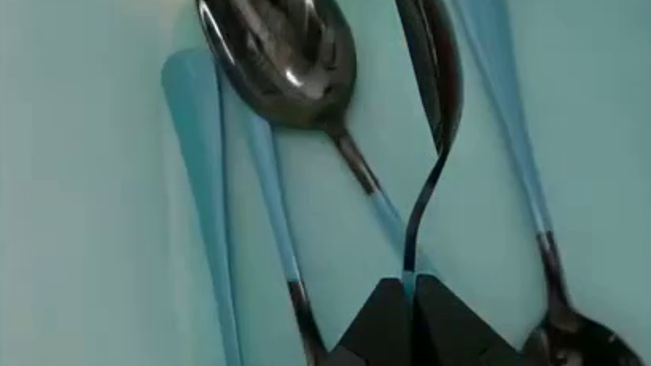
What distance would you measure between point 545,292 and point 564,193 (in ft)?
0.096

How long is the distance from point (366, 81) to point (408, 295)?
9.2 cm

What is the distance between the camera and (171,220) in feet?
0.585

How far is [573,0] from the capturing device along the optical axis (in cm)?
16.3

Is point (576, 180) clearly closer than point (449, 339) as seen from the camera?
No

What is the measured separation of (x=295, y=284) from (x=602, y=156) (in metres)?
0.099

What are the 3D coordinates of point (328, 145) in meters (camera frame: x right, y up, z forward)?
(0.001, 0.012, 0.170)

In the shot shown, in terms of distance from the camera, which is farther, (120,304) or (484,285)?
(120,304)

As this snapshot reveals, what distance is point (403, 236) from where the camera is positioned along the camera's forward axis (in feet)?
0.511

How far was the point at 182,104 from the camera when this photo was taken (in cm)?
18.0

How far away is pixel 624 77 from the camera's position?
15.3cm

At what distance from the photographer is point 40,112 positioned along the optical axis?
203 millimetres

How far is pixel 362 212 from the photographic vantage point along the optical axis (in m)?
0.162

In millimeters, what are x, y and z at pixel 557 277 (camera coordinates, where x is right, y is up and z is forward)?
(65, -26, 140)

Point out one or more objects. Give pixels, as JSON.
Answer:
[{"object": "teal-handled spoon", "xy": [421, 69]}]

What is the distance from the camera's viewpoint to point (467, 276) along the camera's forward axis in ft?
0.486

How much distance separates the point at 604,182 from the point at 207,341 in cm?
13.0

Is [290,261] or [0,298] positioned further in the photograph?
[0,298]
